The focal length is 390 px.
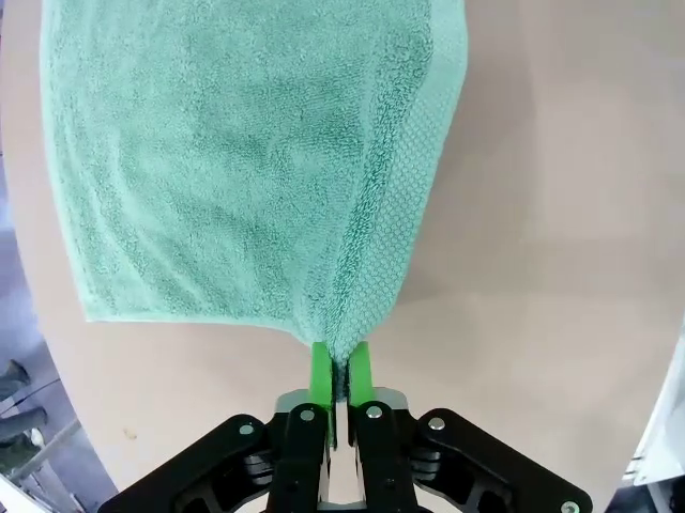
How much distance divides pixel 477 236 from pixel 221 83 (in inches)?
7.10

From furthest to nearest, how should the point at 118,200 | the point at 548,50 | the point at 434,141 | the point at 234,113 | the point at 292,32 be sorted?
1. the point at 118,200
2. the point at 234,113
3. the point at 292,32
4. the point at 548,50
5. the point at 434,141

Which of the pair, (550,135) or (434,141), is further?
(550,135)

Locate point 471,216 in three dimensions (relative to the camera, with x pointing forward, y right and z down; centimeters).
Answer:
(21.0, 7.4, -2.7)

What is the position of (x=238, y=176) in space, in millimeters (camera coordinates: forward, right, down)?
(232, -64, -55)

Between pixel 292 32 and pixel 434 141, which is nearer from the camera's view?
pixel 434 141

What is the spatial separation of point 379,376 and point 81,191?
0.277m

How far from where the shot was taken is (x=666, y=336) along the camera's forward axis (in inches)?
7.83

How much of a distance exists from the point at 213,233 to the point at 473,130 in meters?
0.174

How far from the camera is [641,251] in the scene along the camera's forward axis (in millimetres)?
189

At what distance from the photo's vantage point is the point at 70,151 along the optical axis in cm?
25.9

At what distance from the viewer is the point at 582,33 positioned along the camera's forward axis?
159 millimetres

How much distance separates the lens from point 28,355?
6.245 feet

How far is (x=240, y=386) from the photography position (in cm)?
28.9

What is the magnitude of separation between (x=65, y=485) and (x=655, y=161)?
4.121m

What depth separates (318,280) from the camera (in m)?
0.242

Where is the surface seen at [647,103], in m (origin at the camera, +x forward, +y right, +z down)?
(0.161, 0.178, -0.094)

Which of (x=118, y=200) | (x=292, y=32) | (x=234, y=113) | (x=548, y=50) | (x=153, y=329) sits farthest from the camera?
(x=153, y=329)

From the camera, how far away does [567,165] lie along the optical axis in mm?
187

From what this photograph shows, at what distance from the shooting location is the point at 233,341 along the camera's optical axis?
276 mm

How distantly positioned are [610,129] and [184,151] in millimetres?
264

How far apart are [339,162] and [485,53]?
0.104m

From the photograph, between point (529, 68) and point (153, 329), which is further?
point (153, 329)
